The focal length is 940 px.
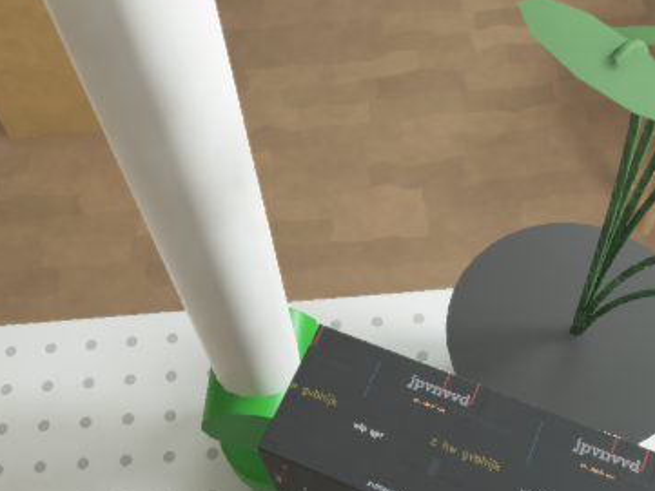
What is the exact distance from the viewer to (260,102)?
2.02 metres

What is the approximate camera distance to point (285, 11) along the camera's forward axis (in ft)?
7.03

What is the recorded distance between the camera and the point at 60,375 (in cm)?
69.2

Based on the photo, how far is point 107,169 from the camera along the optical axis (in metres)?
1.96

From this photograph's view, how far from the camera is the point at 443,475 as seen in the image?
1.078ft

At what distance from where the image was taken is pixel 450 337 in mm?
540

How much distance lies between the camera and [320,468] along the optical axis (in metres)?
0.33

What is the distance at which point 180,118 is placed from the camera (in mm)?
308
